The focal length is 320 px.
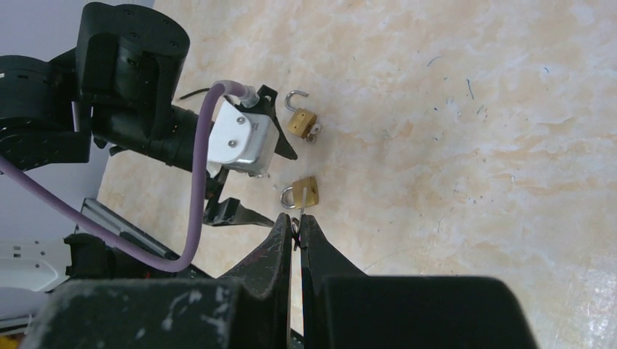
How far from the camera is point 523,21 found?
1.034 ft

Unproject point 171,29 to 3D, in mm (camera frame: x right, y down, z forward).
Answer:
(-108, -115, 244)

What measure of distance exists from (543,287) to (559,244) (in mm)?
40

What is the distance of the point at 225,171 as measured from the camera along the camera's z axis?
0.28 metres

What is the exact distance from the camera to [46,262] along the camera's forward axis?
420 mm

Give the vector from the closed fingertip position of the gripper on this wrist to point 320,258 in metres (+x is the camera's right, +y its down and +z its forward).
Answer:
(0.007, 0.003, -0.059)

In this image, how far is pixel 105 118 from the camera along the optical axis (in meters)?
0.27

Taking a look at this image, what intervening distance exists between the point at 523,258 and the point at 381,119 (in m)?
0.20

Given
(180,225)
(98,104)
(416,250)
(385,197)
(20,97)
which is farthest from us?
(180,225)

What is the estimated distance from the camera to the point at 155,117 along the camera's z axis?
270 millimetres

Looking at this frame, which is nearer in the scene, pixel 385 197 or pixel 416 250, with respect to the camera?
pixel 416 250

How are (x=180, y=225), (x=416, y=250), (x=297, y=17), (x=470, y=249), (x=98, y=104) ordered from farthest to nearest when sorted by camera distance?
1. (x=180, y=225)
2. (x=297, y=17)
3. (x=416, y=250)
4. (x=470, y=249)
5. (x=98, y=104)

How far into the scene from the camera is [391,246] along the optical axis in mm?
350

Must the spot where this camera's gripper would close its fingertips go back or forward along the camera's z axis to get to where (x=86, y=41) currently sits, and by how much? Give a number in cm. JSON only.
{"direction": "forward", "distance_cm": 6.3}

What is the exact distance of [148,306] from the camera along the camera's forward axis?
0.03m

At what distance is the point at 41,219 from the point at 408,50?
32.68 inches

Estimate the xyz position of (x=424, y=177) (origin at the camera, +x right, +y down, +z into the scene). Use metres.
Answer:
(0.126, 0.001, 0.343)

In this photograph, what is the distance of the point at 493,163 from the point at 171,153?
311 millimetres

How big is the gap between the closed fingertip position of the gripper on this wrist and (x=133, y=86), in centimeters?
18.4

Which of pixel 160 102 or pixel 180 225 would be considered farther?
pixel 180 225

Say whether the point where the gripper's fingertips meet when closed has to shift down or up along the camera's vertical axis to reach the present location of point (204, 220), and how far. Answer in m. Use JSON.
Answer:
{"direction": "down", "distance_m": 0.025}

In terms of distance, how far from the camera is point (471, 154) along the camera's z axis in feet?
1.05

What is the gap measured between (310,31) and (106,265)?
48.8cm

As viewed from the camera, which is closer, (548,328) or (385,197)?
(548,328)

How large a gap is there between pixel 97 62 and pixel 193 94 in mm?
381

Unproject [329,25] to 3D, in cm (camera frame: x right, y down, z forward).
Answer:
(2.9, -21.5, 44.6)

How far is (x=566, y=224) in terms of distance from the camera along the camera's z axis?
0.892ft
